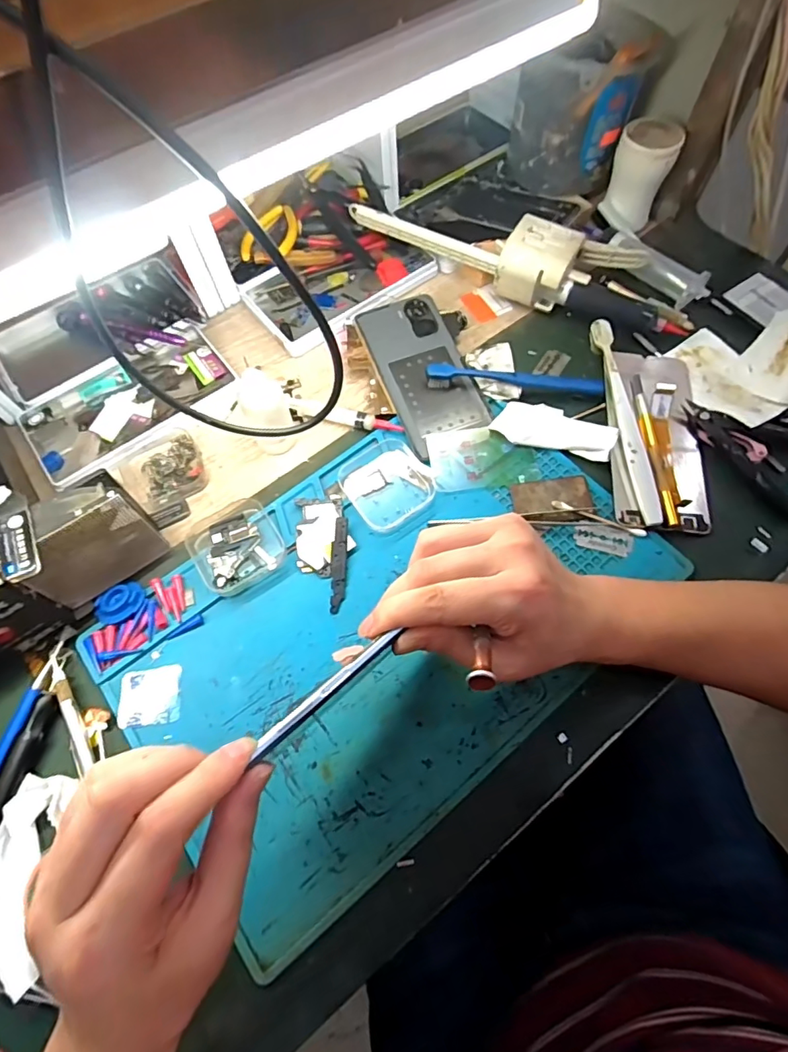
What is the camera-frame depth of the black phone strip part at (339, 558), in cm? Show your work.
Opposite edges: (341, 514), (336, 614)
Physical span across the view: about 7.4 cm
Apparent span = sqrt((341 - 336)^2 + (614 - 514)^2) = 100 px
Focal length: about 510 px
Depth = focal length * physical span / apparent span = 510 * 7.4 / 100 = 37.7 cm
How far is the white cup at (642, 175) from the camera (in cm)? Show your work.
Opposite edges: (660, 119), (616, 229)
Physical span across the view: about 11.5 cm
Apparent span = sqrt((660 - 616)^2 + (229 - 119)^2) = 118 px
Depth = focal length * physical span / apparent span = 510 * 11.5 / 118 = 49.7 cm
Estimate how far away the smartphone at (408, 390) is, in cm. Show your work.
Opposite edges: (359, 313), (429, 462)
Physical span across the view: about 14.5 cm
Apparent span = sqrt((429 - 359)^2 + (462 - 313)^2) = 165 px
Depth = focal length * physical span / apparent span = 510 * 14.5 / 165 = 44.8 cm
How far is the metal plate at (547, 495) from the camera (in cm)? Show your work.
Opposite edges: (512, 506), (592, 496)
Physical span across the view: about 6.2 cm
Apparent span = sqrt((592 - 512)^2 + (506 - 496)^2) = 81 px
Depth = focal length * physical span / apparent span = 510 * 6.2 / 81 = 39.0 cm
